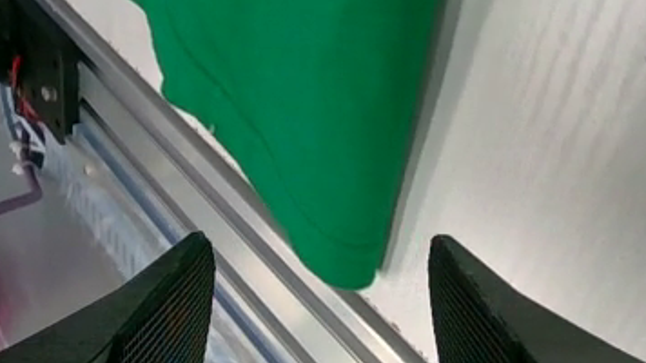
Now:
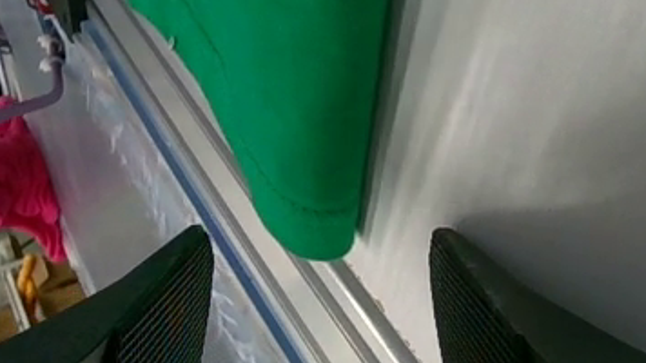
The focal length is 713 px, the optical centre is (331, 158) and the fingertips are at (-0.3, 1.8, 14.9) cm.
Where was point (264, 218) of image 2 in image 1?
[302, 256]
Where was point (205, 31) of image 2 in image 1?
[249, 119]
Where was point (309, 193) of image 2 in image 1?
[351, 230]
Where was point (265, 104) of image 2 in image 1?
[326, 163]
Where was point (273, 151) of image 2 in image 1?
[320, 198]
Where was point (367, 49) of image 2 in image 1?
[404, 124]
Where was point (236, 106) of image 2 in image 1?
[281, 172]
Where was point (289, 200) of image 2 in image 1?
[331, 237]
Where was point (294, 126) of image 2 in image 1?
[348, 178]
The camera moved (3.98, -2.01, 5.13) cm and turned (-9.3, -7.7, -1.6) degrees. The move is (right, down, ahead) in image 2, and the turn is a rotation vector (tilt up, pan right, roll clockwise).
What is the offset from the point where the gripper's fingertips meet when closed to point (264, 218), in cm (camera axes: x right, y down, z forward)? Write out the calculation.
Same point in image 1: (302, 256)
Lens distortion: small
With the camera's turn undone = (302, 256) rotated by (9.3, 7.7, 1.6) degrees = (397, 140)
Disparity in x = 397 - 264 = 133 px
Pixels from centre = 397 - 331 = 66 px
Depth = (focal length * move right - pixels from centre * move ahead) / disparity = (713 * 3.98 - 66 * 5.13) / 133 = (2837.74 - 338.58) / 133 = 2499.16 / 133 = 18.8 cm
Right of the camera = (x - centre x) * depth / focal length = (264 - 331) * 18.8 / 713 = -1.8 cm
Down from the camera = (y - centre y) * depth / focal length = (218 - 158) * 18.8 / 713 = 1.6 cm
Offset = (right, down, depth) - fingertips = (-1.8, 1.6, 18.8) - (-0.3, 1.8, 14.9) = (-1.5, -0.2, 3.9) cm
Would closing now pinch that exact spot? no
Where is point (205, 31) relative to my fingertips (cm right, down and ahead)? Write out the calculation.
Same point in image 1: (249, 119)
Lens distortion: small
With the camera's turn undone = (249, 119) rotated by (9.3, 7.7, 1.6) degrees = (347, 0)
Disparity in x = 347 - 205 = 142 px
Pixels from centre = 347 - 331 = 16 px
Depth = (focal length * move right - pixels from centre * move ahead) / disparity = (713 * 3.98 - 16 * 5.13) / 142 = (2837.74 - 82.08) / 142 = 2755.66 / 142 = 19.4 cm
Right of the camera = (x - centre x) * depth / focal length = (205 - 331) * 19.4 / 713 = -3.4 cm
Down from the camera = (y - centre y) * depth / focal length = (31 - 158) * 19.4 / 713 = -3.5 cm
Offset = (right, down, depth) - fingertips = (-3.4, -3.5, 19.4) - (-0.3, 1.8, 14.9) = (-3.1, -5.3, 4.5) cm
Would closing now pinch that exact spot? no
